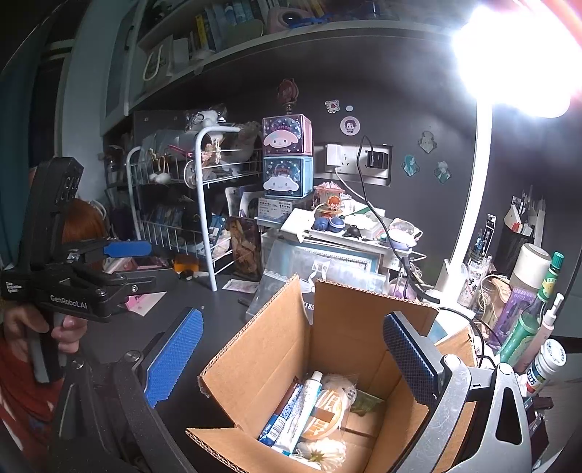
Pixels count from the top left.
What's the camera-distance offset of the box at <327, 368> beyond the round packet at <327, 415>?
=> approx. 2.9 inches
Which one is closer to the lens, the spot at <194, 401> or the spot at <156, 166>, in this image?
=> the spot at <194, 401>
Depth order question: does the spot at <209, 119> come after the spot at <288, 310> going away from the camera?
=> yes
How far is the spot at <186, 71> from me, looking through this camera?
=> approx. 14.2 inches
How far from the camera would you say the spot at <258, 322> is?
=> approx. 6.9 inches
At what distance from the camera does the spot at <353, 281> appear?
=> approx. 15.1 inches
